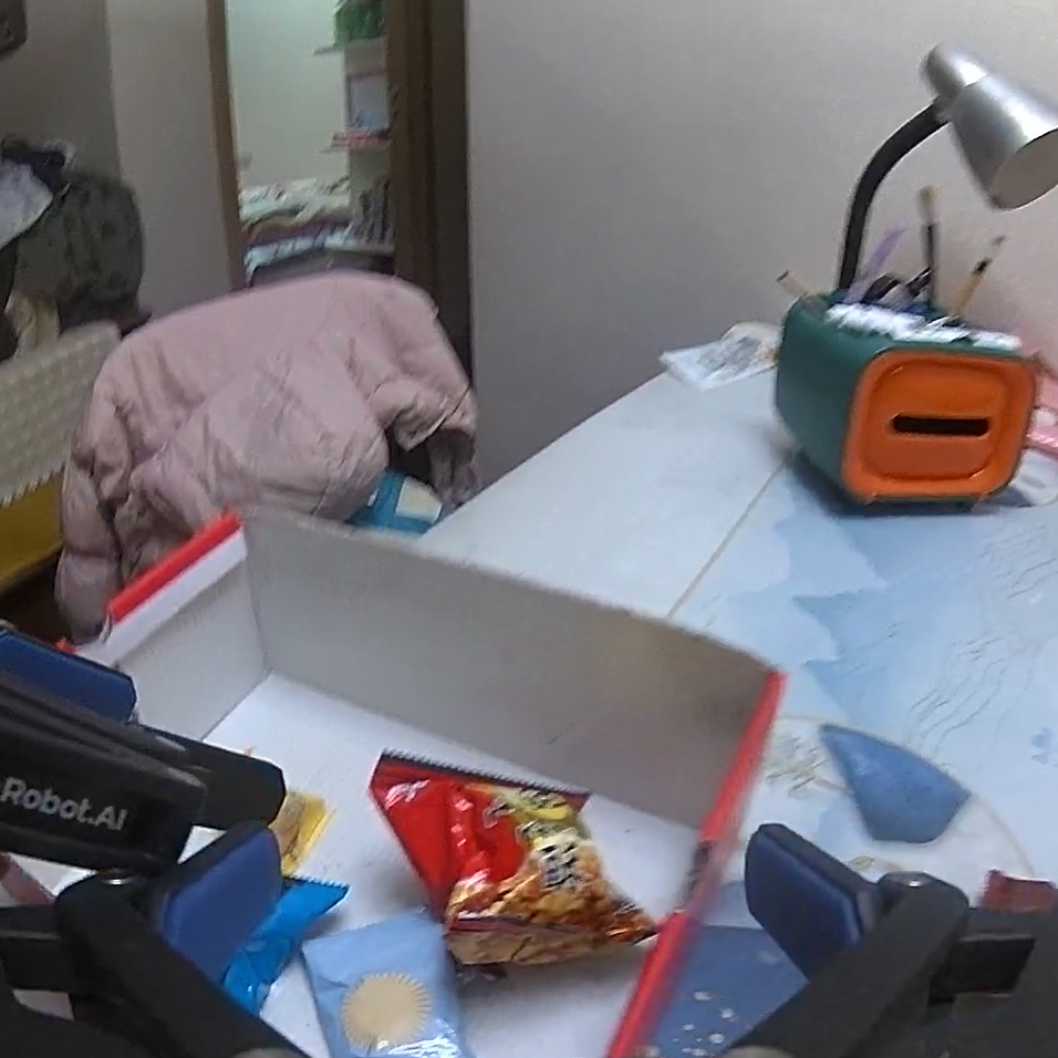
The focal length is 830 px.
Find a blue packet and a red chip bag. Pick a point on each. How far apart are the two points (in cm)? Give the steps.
Blue packet: at (382, 984), depth ≈ 29.0 cm
Red chip bag: at (506, 859), depth ≈ 28.4 cm
Offset in the image plane ≈ 7.1 cm
Depth offset = 29.0 - 28.4 = 0.6 cm
Total distance = sqrt(offset in the image plane^2 + depth offset^2) = sqrt(7.1^2 + 0.6^2) = 7.1 cm
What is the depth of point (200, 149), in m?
1.688
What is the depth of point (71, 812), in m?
0.113
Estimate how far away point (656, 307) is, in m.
1.119
